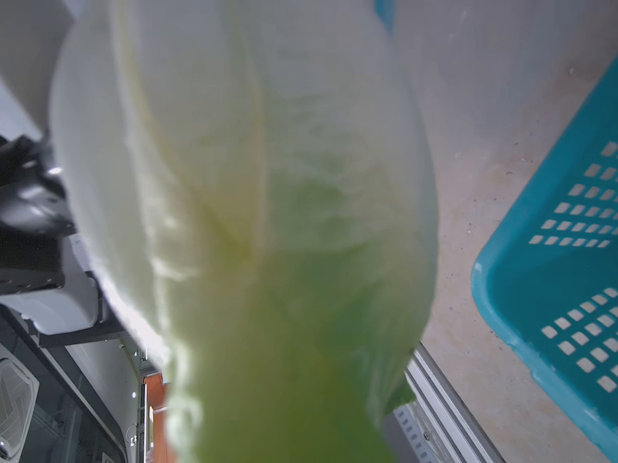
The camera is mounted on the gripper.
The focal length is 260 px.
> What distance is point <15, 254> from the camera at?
18.4 centimetres from the camera.
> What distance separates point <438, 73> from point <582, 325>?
~27.2 centimetres
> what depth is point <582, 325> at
Its depth is about 15.4 centimetres.
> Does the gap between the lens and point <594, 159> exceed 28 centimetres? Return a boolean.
false
